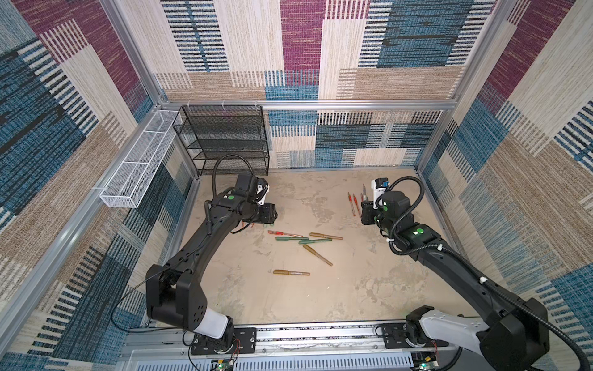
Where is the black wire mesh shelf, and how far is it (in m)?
(219, 139), 1.117 m
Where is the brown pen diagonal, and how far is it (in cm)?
(315, 253), 92.8 cm
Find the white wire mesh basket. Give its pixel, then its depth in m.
(124, 188), 0.710 m
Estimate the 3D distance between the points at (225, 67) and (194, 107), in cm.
20.4
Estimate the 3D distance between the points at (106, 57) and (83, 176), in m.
0.369
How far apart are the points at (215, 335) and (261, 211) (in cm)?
35.1
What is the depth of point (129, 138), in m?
0.792
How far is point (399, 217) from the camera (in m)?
0.588
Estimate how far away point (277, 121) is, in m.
1.049
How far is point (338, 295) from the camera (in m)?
0.840
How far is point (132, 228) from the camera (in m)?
0.803
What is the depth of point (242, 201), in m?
0.605
